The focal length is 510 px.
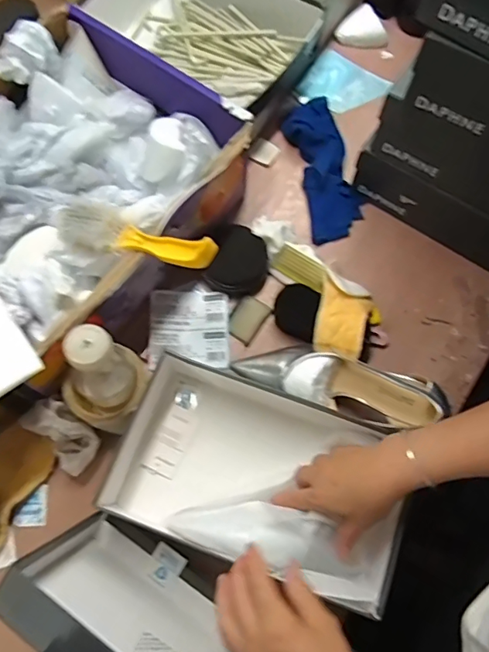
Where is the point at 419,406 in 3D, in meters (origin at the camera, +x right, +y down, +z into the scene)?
(0.190, 0.087, 0.549)

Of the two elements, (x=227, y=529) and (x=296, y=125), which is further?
(x=296, y=125)

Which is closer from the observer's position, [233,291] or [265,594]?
[265,594]

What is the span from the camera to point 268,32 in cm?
79.3

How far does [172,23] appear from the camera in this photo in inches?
31.65

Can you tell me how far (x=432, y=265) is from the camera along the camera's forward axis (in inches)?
27.68

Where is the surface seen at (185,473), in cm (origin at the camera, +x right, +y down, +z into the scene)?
(-6.9, 17.3, 59.4)

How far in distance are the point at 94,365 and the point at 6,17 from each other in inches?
21.06

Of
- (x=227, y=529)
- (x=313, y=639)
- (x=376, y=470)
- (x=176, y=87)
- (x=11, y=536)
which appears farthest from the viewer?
(x=176, y=87)

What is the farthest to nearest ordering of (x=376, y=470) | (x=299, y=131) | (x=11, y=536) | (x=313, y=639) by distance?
(x=299, y=131) > (x=11, y=536) > (x=376, y=470) > (x=313, y=639)

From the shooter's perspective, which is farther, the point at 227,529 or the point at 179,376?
the point at 179,376

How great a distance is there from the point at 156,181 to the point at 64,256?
0.15 metres

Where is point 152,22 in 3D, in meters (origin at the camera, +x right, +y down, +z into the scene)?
(-0.150, -0.496, 0.826)

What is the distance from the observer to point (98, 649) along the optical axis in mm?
375

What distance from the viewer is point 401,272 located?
697 millimetres

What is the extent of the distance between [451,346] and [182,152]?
41.5 centimetres

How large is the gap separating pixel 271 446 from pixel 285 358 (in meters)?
0.11

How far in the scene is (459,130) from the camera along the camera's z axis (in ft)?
1.76

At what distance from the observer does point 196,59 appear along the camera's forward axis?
31.19 inches

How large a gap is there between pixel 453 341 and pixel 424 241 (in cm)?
15.1

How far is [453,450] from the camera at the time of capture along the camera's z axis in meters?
0.43

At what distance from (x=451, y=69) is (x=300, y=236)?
0.937ft

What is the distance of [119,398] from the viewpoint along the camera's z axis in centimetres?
54.8
